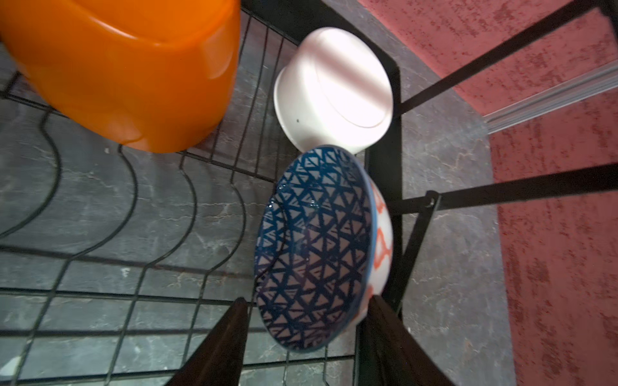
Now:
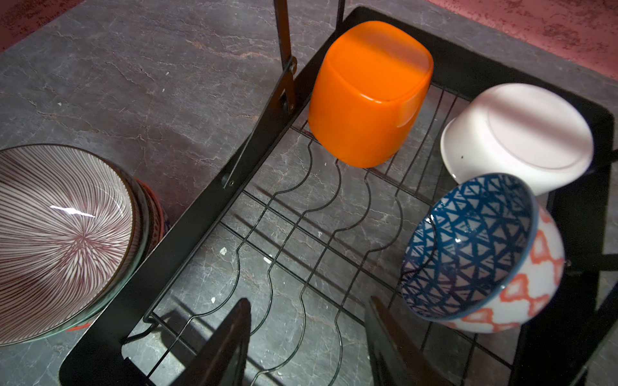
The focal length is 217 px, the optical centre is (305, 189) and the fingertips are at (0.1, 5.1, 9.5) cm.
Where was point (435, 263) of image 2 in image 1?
[289, 245]
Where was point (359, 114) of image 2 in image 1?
[126, 62]
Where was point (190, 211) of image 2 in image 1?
out of view
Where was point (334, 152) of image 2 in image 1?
[108, 131]
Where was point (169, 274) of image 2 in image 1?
out of view
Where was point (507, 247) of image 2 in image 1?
[346, 215]
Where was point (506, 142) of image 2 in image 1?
[334, 101]
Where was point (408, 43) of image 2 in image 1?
out of view
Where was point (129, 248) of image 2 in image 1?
out of view
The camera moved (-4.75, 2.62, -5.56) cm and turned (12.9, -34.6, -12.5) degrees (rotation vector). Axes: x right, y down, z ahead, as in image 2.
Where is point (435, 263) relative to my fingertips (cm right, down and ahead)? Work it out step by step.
Match in image 1: (289, 245)
Lens distortion: small
Without the rotation = (289, 245) rotated by (-12.9, 34.6, 12.5) degrees = (415, 326)
Parallax in y = 326 - 263 = 63 px
Pixels from centre = 326 - 189 = 137 px
Depth = (focal length × move down - pixels from centre × move ahead) / parallax = (217 × 2.62 - 137 × (-5.56)) / 63 = (568.54 - (-761.72)) / 63 = 1330.26 / 63 = 21.1 cm
Right of the camera ≈ 12.7 cm
Down from the camera ≈ 6.7 cm
Offset = (right, down, depth) - fingertips = (12.7, 6.7, 21.1) - (0.1, 5.1, 9.5) = (12.6, 1.6, 11.6) cm
If I closed now, would that point be between the fingertips? no
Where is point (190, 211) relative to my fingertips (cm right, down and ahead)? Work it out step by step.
Match in image 1: out of view, so can't triangulate
Estimated depth ≈ 17.0 cm
Right of the camera = (x - centre x) × depth / focal length = (190 - 305) × 17.0 / 217 = -9.0 cm
Down from the camera = (y - centre y) × depth / focal length = (211 - 189) × 17.0 / 217 = 1.7 cm
Offset = (right, down, depth) - fingertips = (-9.0, 1.7, 17.0) - (0.1, 5.1, 9.5) = (-9.1, -3.4, 7.5) cm
If I closed now, would that point be between the fingertips? no
